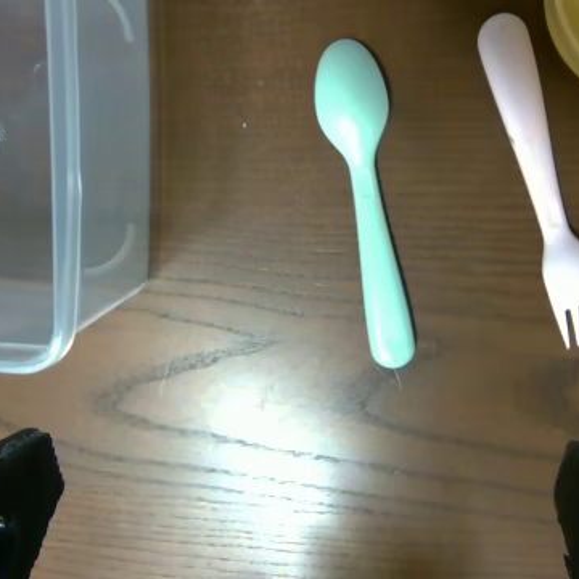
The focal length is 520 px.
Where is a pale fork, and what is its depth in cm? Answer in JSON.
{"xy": [573, 274], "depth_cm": 24.1}
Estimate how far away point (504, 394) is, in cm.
26.5
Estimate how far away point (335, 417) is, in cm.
27.9
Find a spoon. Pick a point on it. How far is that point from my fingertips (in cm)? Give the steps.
Where the fingertips would meet: pixel (298, 479), depth: about 9.5 cm
Spoon: pixel (353, 102), depth: about 24.1 cm
Ahead = object depth - fingertip depth = 24.1 - 9.5 = 14.6 cm
Right of the fingertips: about 2.5 cm
Down from the fingertips: about -12.0 cm
Distance = sqrt(ahead^2 + right^2 + down^2) = sqrt(14.6^2 + 2.5^2 + (-12.0)^2) = 19.1 cm
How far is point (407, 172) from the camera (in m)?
0.251
